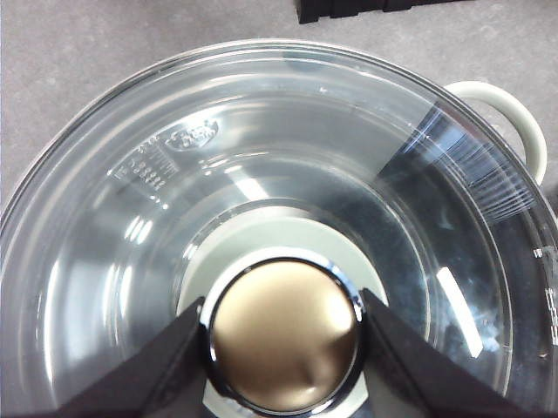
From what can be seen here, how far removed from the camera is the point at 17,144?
315 millimetres

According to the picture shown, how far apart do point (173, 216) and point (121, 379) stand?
0.159m

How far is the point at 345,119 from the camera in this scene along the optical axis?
20.4 centimetres

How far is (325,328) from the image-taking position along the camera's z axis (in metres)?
0.105

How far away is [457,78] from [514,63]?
5.3cm

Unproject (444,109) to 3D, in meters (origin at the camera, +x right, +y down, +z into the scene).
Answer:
(0.070, -0.045, 0.182)

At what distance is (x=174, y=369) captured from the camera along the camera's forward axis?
3.46 inches

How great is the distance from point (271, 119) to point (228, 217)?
0.215 feet

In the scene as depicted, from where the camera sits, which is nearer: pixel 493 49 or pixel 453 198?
pixel 453 198

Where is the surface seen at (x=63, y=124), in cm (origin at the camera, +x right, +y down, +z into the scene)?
(-18.2, -6.7, 31.9)

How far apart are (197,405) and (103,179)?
119mm

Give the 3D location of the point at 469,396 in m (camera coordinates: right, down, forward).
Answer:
(0.033, 0.034, 0.072)

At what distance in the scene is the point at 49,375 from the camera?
0.172 metres

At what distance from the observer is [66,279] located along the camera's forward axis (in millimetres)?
187

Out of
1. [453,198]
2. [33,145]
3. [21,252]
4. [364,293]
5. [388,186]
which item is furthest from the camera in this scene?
[33,145]

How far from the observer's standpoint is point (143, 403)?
74 mm

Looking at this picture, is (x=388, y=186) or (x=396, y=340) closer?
(x=396, y=340)

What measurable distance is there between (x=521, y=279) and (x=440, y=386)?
0.439 feet

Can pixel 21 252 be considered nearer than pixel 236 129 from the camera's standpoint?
Yes

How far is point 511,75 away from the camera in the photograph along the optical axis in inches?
13.37

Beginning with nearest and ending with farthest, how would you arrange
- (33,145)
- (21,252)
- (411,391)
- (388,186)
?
(411,391) → (21,252) → (388,186) → (33,145)

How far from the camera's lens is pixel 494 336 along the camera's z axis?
0.630ft
